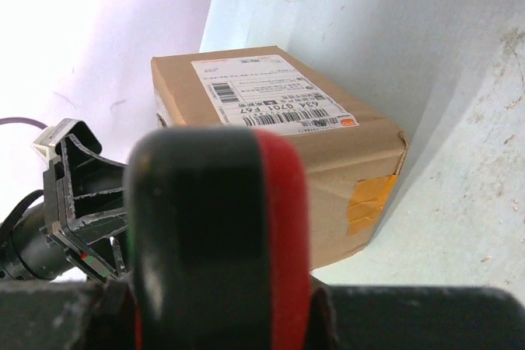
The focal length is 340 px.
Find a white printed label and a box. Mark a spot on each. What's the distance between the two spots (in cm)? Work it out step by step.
White printed label: pixel (264, 96), depth ≈ 21.1 cm
Box: pixel (243, 87), depth ≈ 22.2 cm
Gap in the image plane ≈ 1.5 cm
Depth gap = 22.2 − 21.1 = 1.1 cm
Total distance = √(gap in the image plane² + depth gap²) = √(1.5² + 1.1²) = 1.9 cm
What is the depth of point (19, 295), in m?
0.042
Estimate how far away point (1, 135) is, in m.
0.602
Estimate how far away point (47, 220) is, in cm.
21.5
